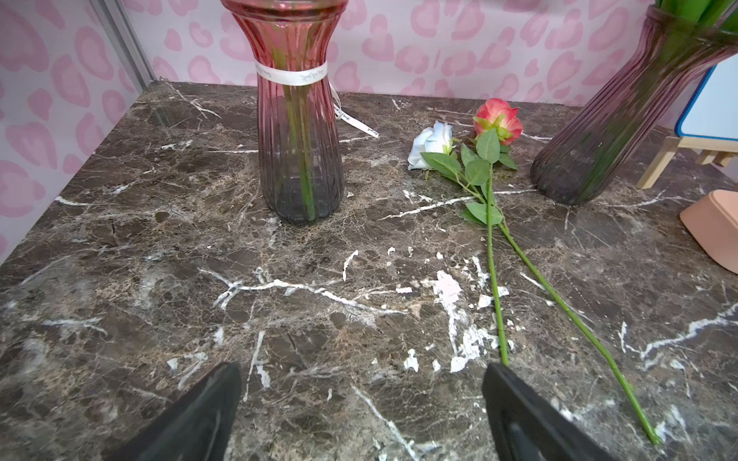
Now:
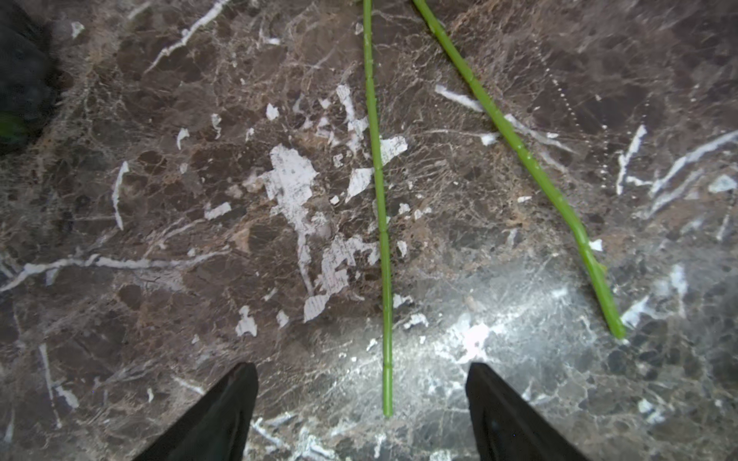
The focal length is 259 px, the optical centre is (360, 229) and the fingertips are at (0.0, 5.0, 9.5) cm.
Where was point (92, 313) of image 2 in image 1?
[307, 321]
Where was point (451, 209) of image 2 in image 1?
[536, 331]
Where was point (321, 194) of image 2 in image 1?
[463, 300]
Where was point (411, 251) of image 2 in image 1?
[516, 347]
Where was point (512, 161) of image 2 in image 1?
[564, 317]
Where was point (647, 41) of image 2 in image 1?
[612, 286]
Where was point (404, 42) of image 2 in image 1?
[503, 251]
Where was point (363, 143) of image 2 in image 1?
[486, 284]
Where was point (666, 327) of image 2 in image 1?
[684, 448]
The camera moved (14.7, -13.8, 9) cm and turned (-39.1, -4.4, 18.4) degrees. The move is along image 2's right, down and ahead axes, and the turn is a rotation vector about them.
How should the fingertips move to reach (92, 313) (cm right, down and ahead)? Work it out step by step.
Same point in image 1: (307, 321)
Lens distortion: small
With the camera's turn undone = (307, 321) rotated by (39.1, 4.4, -18.4) degrees = (331, 149)
Disparity in x = 331 - 92 = 239 px
Pixels from centre = 331 - 360 = -29 px
Depth = (focal length * move right - pixels from centre * move ahead) / disparity = (259 * 14.7 - (-29) * 9) / 239 = (3807.3 - (-261)) / 239 = 4068.3 / 239 = 17.0 cm
Right of the camera ≈ -17.7 cm
Down from the camera ≈ 5.2 cm
From the fingertips = (right, down, depth) - fingertips = (-17.7, 5.2, 17.0) - (0.0, 5.0, 9.5) = (-17.7, 0.2, 7.5) cm
Would the fingertips close on that exact spot? no
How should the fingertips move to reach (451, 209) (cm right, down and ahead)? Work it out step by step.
Same point in image 1: (536, 331)
Lens distortion: small, but non-square pixels can throw off triangulation
Depth ≈ 15.2 cm
Right of the camera = (x - centre x) * depth / focal length = (451 - 360) * 15.2 / 259 = 5.3 cm
Down from the camera = (y - centre y) * depth / focal length = (209 - 229) * 15.2 / 259 = -1.2 cm
From the fingertips = (right, down, depth) - fingertips = (5.3, -1.2, 15.2) - (0.0, 5.0, 9.5) = (5.3, -6.2, 5.7) cm
Would the fingertips close on that exact spot? no
